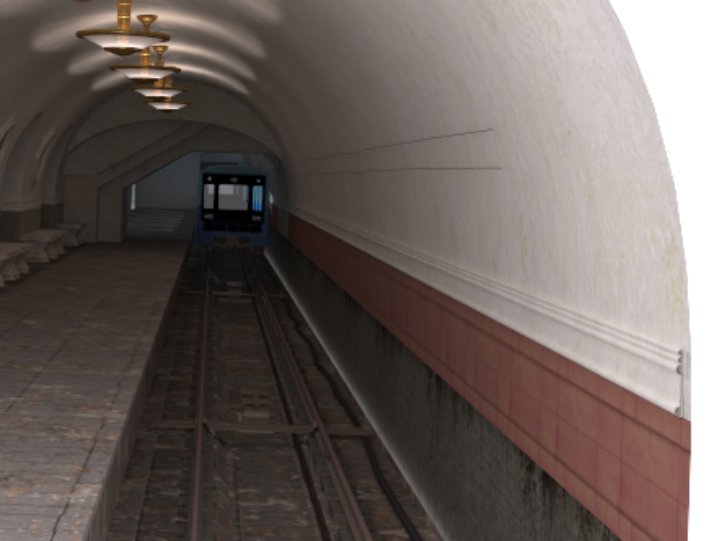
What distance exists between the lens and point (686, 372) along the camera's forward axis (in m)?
5.83

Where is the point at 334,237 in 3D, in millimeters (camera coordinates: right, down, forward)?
(-395, -505, 21944)

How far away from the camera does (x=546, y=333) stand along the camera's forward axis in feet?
26.6

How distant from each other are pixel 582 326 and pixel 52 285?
630 inches

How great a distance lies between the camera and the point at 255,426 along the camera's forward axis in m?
16.2

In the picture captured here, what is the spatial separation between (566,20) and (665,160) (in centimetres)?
92

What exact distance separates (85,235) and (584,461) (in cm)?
2944

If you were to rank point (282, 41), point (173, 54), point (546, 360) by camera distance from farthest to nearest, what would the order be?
1. point (173, 54)
2. point (282, 41)
3. point (546, 360)

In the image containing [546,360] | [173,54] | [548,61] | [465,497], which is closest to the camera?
[548,61]

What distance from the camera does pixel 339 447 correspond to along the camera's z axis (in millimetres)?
15698

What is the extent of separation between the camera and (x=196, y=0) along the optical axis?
1726 centimetres

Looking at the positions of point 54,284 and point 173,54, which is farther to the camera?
point 173,54

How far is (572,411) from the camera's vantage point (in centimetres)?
759

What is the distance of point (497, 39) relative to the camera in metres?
7.71

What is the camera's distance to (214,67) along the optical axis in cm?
2735

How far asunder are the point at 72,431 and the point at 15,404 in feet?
3.76

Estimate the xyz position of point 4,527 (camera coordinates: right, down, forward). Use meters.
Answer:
(-1.82, 1.32, 7.36)

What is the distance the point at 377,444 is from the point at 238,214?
1088 inches

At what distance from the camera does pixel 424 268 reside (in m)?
12.7

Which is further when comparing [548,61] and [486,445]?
[486,445]

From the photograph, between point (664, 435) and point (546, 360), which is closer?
point (664, 435)

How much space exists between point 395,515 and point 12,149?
16617mm

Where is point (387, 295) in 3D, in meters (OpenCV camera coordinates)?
(0.26, 0.26, 15.38)
